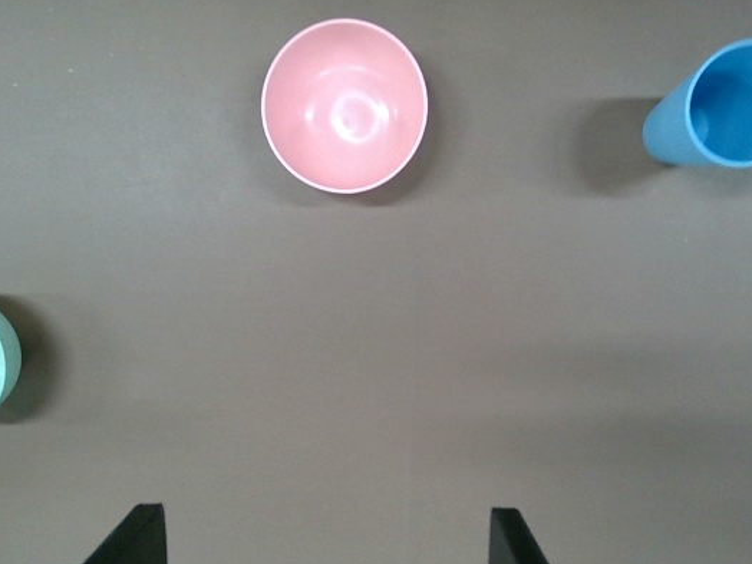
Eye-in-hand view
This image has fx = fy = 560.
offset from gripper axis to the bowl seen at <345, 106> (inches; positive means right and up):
[-0.3, 8.1]
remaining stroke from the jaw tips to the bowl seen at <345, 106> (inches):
13.7
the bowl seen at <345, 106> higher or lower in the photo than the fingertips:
higher
